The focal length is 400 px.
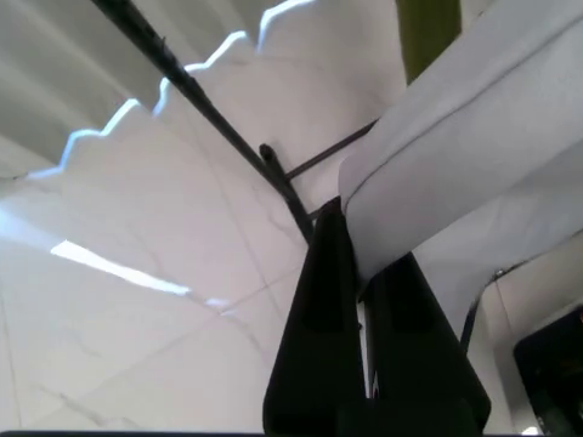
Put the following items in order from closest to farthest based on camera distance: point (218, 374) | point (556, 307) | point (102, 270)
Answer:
point (556, 307) → point (218, 374) → point (102, 270)

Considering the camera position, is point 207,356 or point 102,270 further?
point 102,270

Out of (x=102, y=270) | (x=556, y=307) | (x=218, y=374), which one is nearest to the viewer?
(x=556, y=307)

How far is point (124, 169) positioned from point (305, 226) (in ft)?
2.231

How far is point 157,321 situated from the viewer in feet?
3.687

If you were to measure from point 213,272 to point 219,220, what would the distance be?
0.154 m

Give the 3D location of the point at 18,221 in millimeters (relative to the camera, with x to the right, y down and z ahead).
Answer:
(-928, 10, 1399)

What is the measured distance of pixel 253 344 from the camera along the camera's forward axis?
102.1cm

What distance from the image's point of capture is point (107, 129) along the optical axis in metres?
1.407

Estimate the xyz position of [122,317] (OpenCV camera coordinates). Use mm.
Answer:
(-482, 284, 1159)

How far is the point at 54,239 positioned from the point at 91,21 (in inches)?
26.98

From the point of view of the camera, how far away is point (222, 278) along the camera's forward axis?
110.6 cm

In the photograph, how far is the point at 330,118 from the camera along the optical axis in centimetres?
116.7

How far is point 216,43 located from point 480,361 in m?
1.239

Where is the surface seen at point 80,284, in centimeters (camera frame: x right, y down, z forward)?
(-63.9, 20.2, 124.0)

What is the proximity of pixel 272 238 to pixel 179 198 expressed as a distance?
1.119ft

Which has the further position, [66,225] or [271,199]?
[66,225]

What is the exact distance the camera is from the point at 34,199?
4.630 feet

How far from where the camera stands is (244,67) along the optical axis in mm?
1327

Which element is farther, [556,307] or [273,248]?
[273,248]

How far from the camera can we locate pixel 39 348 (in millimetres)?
1210

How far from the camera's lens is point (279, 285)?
105.0 cm

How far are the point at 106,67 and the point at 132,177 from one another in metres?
0.340
